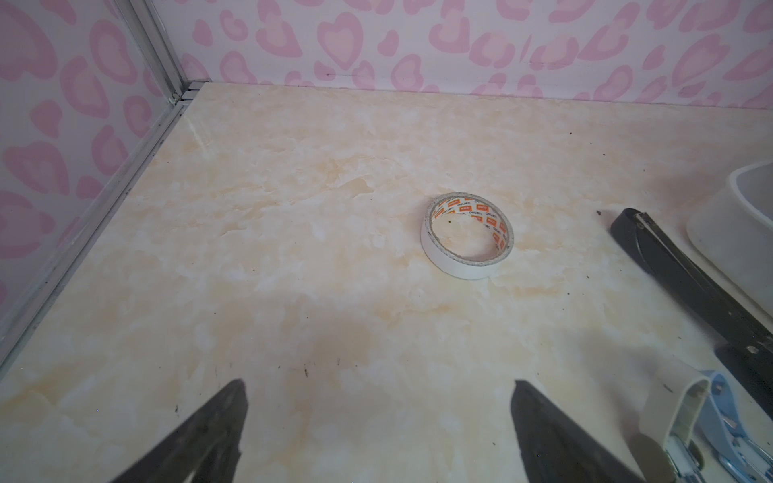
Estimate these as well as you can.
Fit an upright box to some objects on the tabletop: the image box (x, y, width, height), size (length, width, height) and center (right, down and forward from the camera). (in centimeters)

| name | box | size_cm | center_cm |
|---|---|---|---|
| white tape roll | [420, 192, 93, 88] | [9.7, 9.1, 2.1] | [8.2, -0.5, 29.1] |

